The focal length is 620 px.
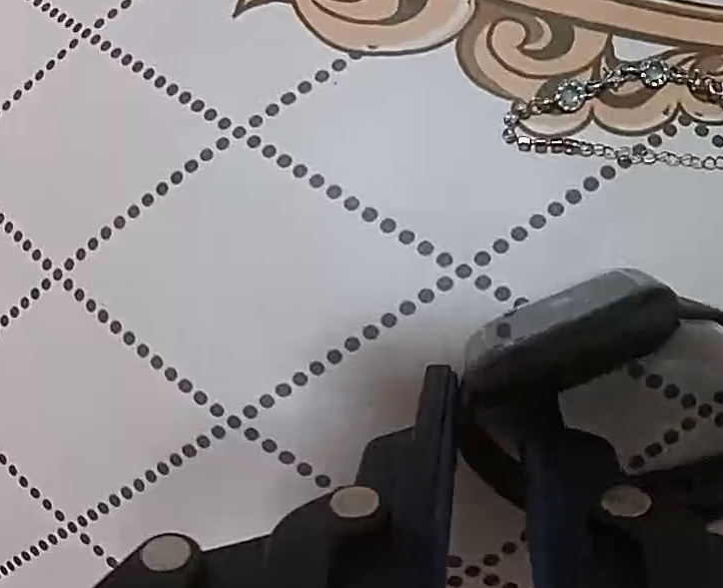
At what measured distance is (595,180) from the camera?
12.5cm

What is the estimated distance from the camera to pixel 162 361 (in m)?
0.141

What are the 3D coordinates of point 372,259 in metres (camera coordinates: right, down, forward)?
(0.002, -0.007, 0.133)

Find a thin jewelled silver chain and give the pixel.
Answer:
(662,114)

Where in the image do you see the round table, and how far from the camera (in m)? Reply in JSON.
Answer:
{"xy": [127, 194], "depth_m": 0.146}

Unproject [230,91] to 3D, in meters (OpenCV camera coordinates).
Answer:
(-0.033, -0.048, 0.142)

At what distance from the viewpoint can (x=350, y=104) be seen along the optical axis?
13.6 cm

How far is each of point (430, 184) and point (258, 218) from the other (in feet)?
0.130

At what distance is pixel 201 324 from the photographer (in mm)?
140

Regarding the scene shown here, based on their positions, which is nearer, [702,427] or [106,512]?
[702,427]

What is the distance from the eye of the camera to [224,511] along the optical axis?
0.137m

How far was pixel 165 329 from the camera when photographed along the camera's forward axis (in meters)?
0.142

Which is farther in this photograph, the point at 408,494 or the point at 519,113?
the point at 519,113

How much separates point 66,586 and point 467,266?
141mm

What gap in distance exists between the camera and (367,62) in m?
0.136

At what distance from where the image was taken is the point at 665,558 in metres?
0.063

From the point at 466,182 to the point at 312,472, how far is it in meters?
0.073

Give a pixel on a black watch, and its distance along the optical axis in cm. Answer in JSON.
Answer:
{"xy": [578, 333], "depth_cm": 10.3}

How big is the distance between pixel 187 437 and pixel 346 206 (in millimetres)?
66

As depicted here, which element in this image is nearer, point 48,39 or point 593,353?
point 593,353
